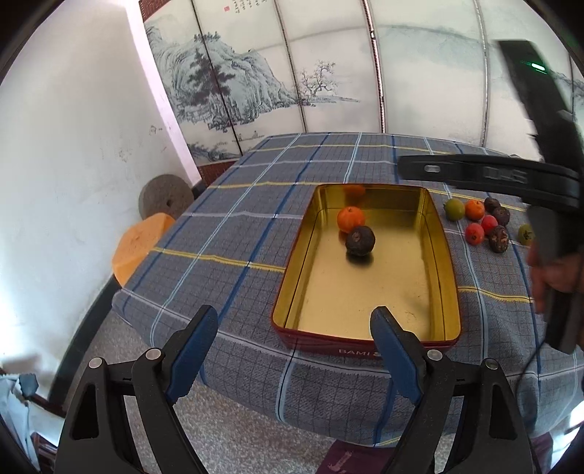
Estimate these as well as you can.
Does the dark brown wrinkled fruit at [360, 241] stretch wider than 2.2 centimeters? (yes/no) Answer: yes
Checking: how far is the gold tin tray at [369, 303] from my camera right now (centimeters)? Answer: I'd say 23.5 centimeters.
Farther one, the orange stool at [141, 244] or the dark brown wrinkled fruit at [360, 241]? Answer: the orange stool
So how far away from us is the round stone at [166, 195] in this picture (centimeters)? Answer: Roughly 142.9 centimeters from the viewpoint.
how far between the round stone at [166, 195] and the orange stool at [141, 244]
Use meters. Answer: Around 0.853 meters, point to point.
